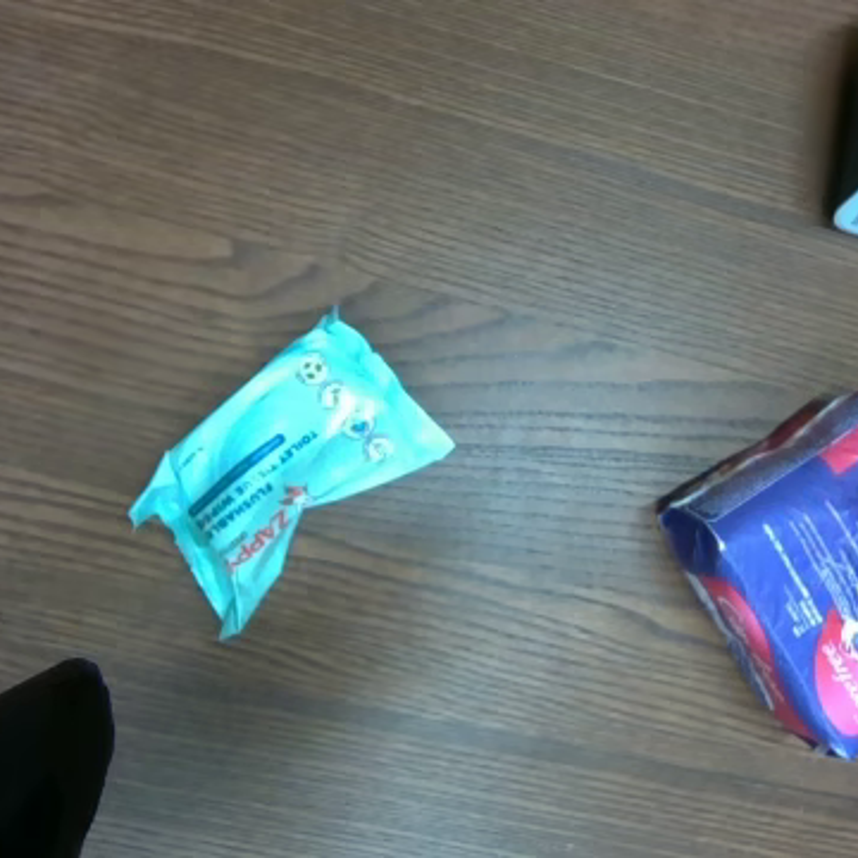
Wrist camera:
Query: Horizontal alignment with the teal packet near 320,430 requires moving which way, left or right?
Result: Left, I think.
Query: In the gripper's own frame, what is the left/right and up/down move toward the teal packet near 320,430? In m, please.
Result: The gripper should go 0.08 meters to the left and 0.07 meters down.
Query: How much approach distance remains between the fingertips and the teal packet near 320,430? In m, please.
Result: I'd say 0.22 meters.
